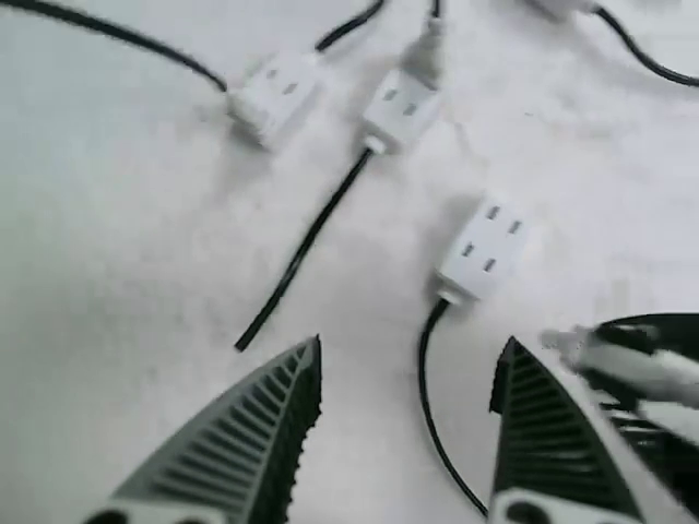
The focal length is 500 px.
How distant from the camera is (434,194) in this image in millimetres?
238

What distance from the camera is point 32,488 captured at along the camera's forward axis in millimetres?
255

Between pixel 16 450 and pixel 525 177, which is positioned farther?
pixel 16 450

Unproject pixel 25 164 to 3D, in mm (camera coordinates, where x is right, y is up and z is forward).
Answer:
(-158, 47, 252)

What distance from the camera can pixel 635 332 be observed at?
0.12 m

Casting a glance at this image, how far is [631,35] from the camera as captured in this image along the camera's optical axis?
9.09 inches

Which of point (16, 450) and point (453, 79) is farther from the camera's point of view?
point (16, 450)

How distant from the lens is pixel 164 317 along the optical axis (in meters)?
0.25

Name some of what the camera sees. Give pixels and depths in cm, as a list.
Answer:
- socket [481, 251]: 23.4 cm

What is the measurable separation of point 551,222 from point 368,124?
0.10 metres

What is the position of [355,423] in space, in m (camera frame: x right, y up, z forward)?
(0.008, -0.081, 0.242)

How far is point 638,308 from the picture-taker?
23.7cm

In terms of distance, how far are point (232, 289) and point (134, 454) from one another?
3.81 inches

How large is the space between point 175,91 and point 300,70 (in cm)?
6.4

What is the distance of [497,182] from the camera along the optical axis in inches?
9.29

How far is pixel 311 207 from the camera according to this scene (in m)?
0.24

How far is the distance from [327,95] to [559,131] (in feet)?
0.36

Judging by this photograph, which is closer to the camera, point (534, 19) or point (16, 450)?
point (534, 19)
